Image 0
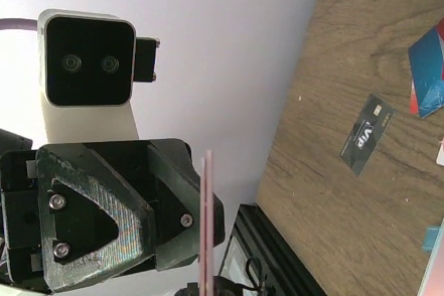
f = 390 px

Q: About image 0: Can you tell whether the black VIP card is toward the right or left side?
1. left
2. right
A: 2. right
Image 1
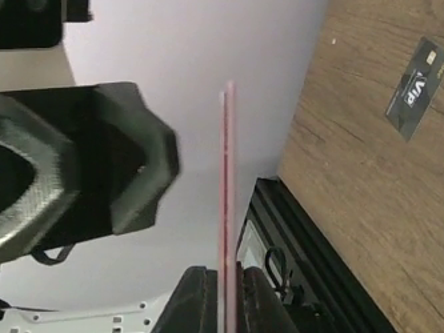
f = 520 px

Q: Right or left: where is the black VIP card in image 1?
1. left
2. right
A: 2. right
